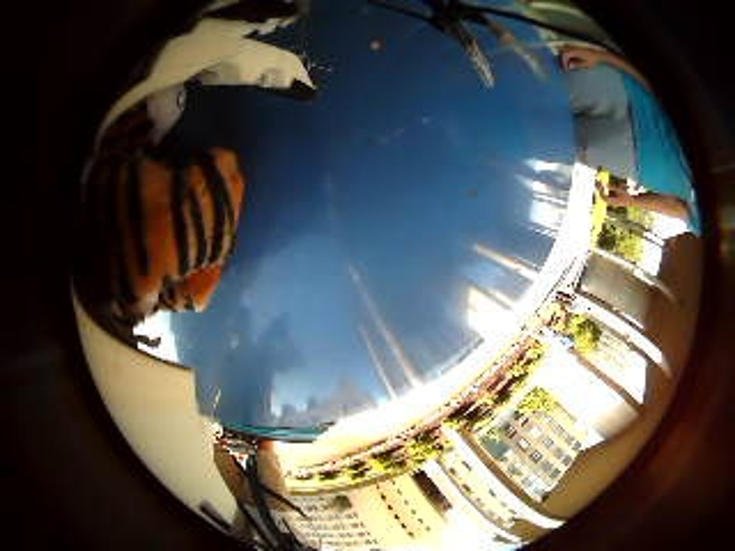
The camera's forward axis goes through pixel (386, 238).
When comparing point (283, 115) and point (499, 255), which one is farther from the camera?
point (499, 255)

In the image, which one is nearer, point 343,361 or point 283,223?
point 283,223

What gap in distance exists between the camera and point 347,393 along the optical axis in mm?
153

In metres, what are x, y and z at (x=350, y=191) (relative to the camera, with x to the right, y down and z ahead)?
(-0.018, -0.035, 0.089)

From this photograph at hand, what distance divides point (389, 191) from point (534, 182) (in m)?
0.201

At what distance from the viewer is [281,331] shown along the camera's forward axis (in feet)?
0.327

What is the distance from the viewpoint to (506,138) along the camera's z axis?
11.8cm

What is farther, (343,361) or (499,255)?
(499,255)

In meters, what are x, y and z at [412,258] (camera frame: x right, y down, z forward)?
(0.020, 0.002, 0.121)

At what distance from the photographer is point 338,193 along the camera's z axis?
0.286 ft

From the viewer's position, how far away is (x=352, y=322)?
12.0cm

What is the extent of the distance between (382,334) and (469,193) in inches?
5.20

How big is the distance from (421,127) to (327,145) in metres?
0.058

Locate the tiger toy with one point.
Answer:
(173, 230)

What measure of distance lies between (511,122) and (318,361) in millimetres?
276

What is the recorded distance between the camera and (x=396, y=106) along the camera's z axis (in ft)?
0.258

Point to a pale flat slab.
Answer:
(138, 414)

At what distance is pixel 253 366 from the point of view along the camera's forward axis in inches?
3.87

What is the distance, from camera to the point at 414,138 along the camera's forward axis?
90 millimetres
